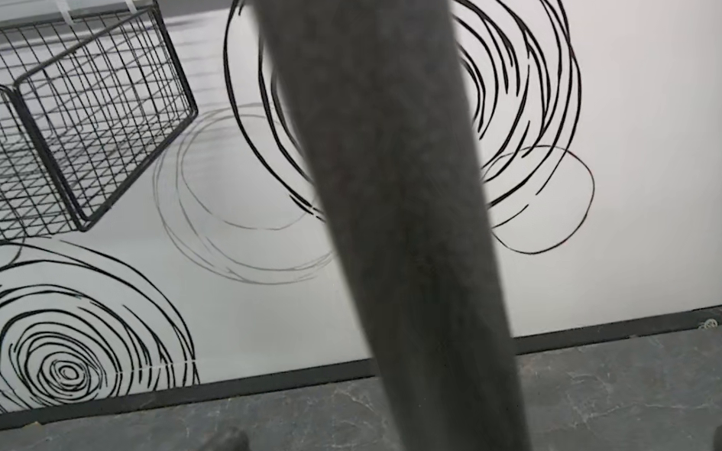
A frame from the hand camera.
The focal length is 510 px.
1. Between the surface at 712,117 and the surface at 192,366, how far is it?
~24.2 in.
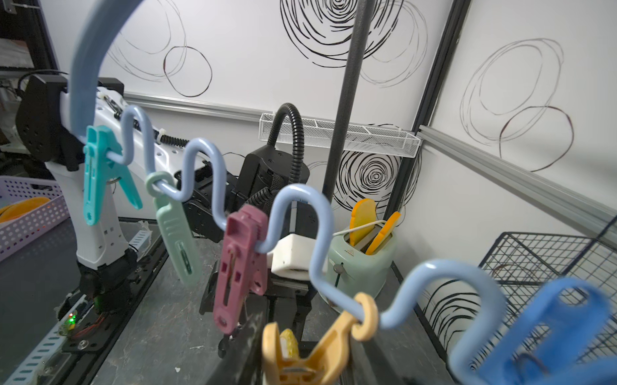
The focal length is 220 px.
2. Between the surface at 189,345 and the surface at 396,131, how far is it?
~29.0 in.
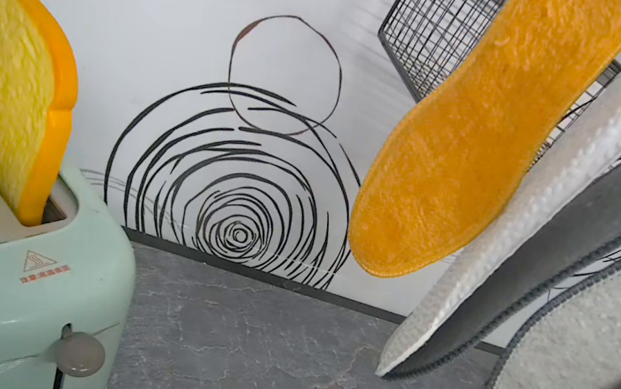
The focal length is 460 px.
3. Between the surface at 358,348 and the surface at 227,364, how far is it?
~7.1 in.
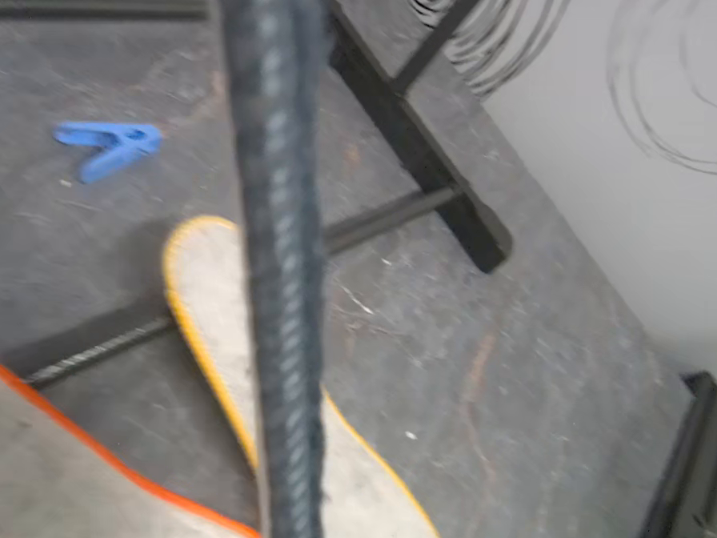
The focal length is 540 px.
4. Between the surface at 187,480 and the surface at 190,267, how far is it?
~3.5 in.
